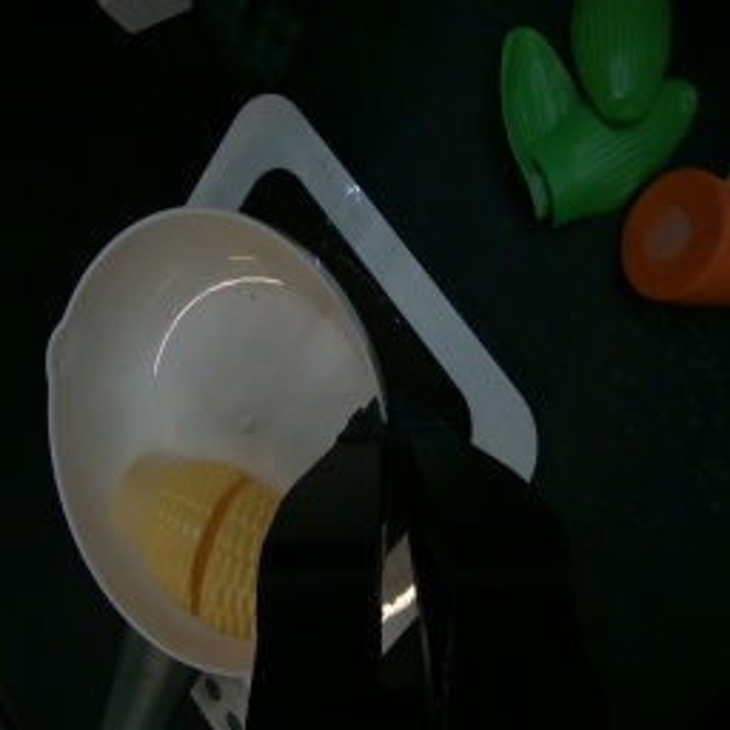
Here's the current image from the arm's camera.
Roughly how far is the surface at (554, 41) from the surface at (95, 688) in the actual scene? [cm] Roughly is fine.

35cm

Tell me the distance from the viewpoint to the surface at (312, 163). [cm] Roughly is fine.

21cm

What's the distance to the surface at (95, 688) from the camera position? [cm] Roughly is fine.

26cm

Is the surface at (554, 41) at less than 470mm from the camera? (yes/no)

yes

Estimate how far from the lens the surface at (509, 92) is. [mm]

192mm

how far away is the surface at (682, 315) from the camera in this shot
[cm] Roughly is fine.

18cm

